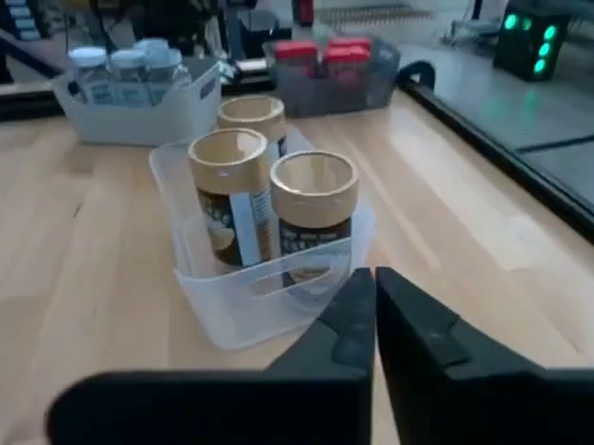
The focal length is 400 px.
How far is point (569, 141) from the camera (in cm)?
249.4
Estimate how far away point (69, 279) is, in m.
0.347
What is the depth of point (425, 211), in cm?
42.3
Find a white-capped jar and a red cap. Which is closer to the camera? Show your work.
White-capped jar: at (87, 56), depth ≈ 51.6 cm
Red cap: at (290, 48), depth ≈ 59.3 cm
Compare the depths: 51.6 < 59.3
Closer to the camera: white-capped jar
